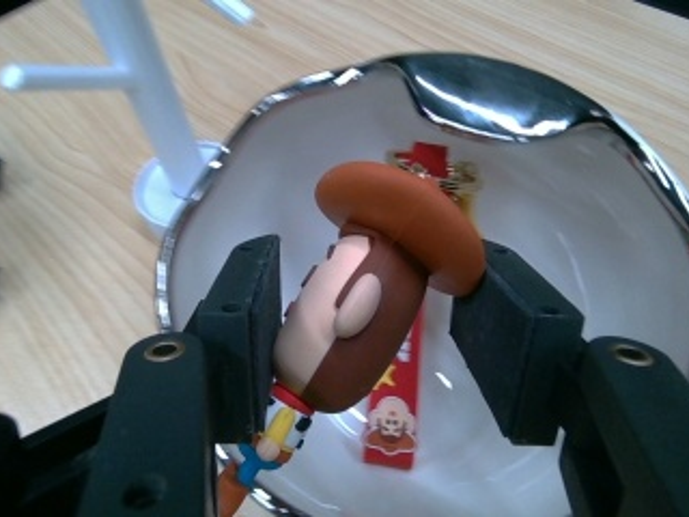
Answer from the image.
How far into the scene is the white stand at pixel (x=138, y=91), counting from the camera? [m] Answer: I'd estimate 0.174 m.
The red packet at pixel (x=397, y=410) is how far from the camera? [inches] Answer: 6.6 in or so.
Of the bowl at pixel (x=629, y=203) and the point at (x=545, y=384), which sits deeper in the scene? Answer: the bowl at pixel (x=629, y=203)
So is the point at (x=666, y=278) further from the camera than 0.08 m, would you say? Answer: Yes.
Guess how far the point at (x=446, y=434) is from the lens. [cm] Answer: 16.6 cm, roughly.
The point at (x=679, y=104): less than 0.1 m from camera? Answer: No.
